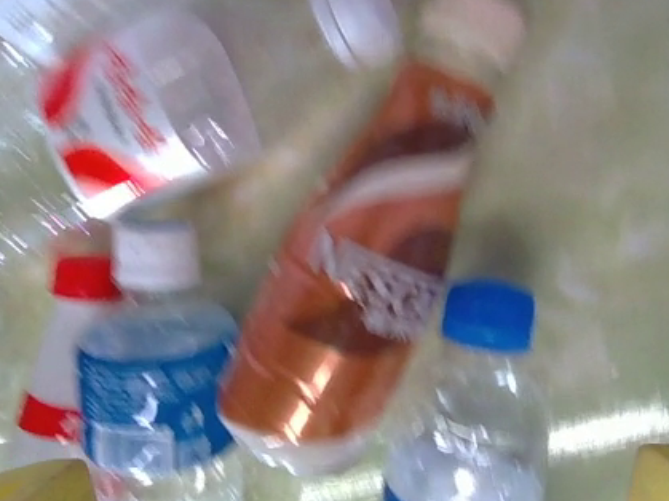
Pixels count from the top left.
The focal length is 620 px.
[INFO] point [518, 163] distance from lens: 22.2 centimetres
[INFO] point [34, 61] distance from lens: 23.8 centimetres
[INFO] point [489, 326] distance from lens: 19.9 centimetres
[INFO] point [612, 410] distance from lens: 22.6 centimetres
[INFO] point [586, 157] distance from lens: 21.3 centimetres
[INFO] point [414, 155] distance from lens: 19.1 centimetres
